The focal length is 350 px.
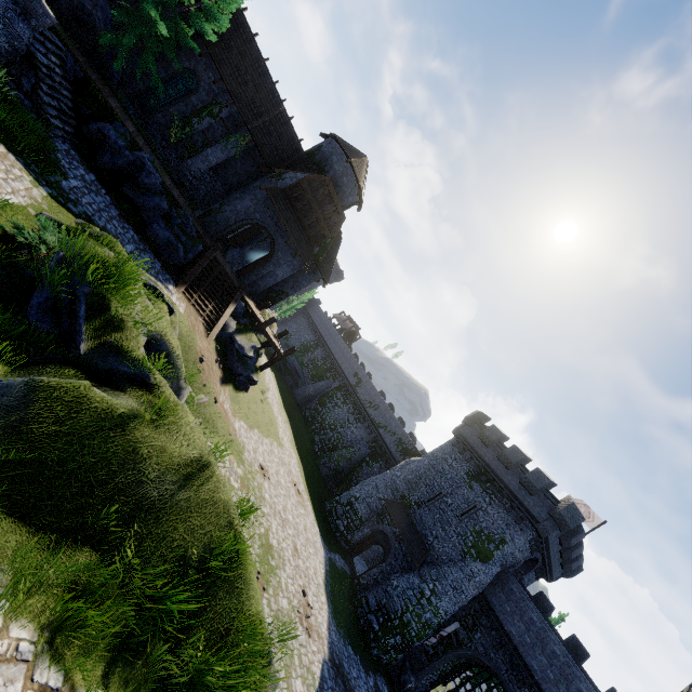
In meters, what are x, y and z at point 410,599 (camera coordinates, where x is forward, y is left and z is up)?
(23.98, -4.46, -17.58)

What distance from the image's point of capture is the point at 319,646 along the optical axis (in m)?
15.8

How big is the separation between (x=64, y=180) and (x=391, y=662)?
32.0 metres

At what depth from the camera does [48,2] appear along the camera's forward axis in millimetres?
15750

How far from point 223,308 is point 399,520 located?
70.7ft

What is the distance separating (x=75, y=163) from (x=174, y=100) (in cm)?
1092

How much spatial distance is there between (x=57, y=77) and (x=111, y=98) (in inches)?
156

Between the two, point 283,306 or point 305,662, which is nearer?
point 305,662

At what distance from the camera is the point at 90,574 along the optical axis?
4.54 meters

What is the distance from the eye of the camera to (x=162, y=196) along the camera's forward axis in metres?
18.0

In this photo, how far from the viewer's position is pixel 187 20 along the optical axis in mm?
19719

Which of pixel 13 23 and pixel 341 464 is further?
pixel 341 464

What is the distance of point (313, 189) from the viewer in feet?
77.7

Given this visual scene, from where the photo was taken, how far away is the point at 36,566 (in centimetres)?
410

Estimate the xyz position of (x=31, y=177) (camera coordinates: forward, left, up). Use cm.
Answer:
(1034, 939, 503)

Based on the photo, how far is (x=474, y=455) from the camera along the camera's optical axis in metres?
30.2

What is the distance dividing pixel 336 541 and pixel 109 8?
36.1m

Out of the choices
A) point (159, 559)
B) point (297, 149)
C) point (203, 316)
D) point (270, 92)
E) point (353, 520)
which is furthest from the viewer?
point (353, 520)

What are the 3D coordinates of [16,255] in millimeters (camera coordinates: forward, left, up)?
(7375, 7018, 1924)

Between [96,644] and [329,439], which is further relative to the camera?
[329,439]

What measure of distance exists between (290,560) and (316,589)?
9.45 feet

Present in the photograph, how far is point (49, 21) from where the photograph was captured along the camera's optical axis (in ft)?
40.5

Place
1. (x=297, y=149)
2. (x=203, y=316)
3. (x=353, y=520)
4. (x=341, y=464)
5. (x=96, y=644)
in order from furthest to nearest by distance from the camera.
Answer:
(x=341, y=464) → (x=353, y=520) → (x=297, y=149) → (x=203, y=316) → (x=96, y=644)
